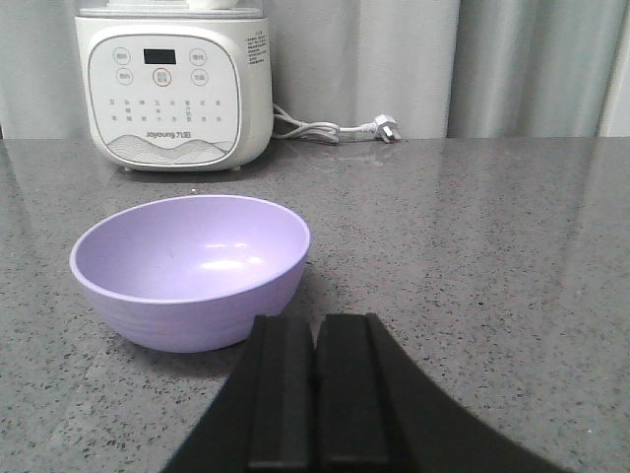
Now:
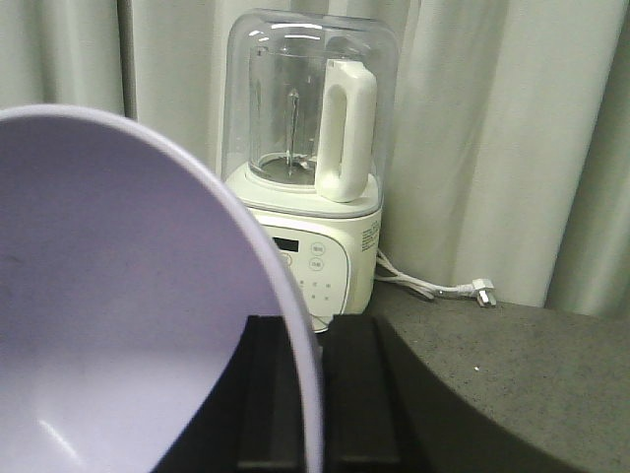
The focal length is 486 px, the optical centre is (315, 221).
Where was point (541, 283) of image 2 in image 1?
[441, 111]
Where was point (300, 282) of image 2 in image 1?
[186, 103]
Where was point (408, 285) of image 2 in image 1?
[311, 132]
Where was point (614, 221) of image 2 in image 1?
[500, 33]
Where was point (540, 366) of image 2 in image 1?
[448, 170]
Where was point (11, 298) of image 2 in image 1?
out of view
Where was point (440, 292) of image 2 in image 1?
[345, 133]
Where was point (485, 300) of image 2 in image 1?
[389, 134]
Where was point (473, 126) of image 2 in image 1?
out of view
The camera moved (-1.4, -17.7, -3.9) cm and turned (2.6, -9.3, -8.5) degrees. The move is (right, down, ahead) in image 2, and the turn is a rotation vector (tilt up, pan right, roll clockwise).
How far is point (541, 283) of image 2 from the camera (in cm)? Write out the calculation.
In image 1: (441, 111)
Lens distortion: small
Without the rotation = (441, 111) rotated by (-2.6, 9.3, 8.5) degrees = (542, 155)
Disparity in y = 155 - 283 = -128 px
Pixels from centre = 155 - 221 = -66 px
Depth = (focal length * move down - pixels from centre * move ahead) / disparity = (486 * (-17.7) - (-66) * (-3.9)) / (-128) = (-8602.2 - 257.4) / (-128) = -8859.6 / (-128) = 69.2 cm
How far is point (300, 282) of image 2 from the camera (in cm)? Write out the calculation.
In image 1: (186, 103)
Lens distortion: small
Without the rotation = (186, 103) rotated by (-2.6, 9.3, 8.5) degrees = (285, 117)
Disparity in y = 117 - 282 = -165 px
Pixels from centre = 117 - 221 = -104 px
Depth = (focal length * move down - pixels from centre * move ahead) / disparity = (486 * (-17.7) - (-104) * (-3.9)) / (-165) = (-8602.2 - 405.6) / (-165) = -9007.8 / (-165) = 54.6 cm
